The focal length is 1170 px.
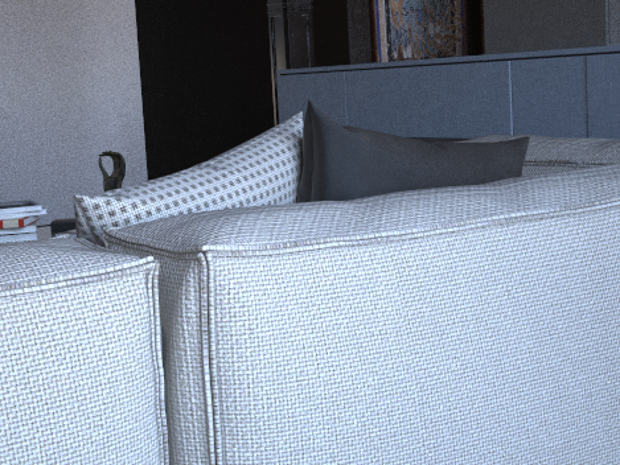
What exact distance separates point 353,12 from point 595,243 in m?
6.24

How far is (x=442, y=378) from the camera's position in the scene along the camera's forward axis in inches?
55.4

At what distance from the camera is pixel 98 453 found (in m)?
1.18

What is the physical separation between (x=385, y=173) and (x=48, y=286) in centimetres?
70

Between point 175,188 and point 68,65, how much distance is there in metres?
5.22

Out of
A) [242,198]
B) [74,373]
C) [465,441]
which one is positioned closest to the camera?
[74,373]

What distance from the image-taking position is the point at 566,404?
1508 millimetres

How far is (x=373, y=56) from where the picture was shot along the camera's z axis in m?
7.73

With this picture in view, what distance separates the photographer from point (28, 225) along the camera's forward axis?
128 inches

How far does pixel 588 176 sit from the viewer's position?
1.70m

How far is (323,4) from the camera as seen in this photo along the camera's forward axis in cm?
783

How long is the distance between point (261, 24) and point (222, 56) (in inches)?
24.4

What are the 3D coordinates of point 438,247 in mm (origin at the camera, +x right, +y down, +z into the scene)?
(153, 18, 1441)

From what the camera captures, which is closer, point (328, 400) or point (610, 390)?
point (328, 400)

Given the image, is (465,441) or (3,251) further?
(465,441)

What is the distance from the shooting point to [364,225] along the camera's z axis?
56.0 inches

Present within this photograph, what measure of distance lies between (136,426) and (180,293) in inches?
6.0

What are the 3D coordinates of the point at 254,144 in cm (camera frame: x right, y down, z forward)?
(-8, -13, 175)

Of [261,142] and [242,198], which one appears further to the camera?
[261,142]

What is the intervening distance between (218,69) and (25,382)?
808 cm

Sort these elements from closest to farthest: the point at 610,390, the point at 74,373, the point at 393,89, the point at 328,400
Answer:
the point at 74,373
the point at 328,400
the point at 610,390
the point at 393,89

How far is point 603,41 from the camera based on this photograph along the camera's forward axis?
254 inches

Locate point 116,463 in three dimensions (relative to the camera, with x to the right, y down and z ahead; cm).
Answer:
(-20, 24, 120)
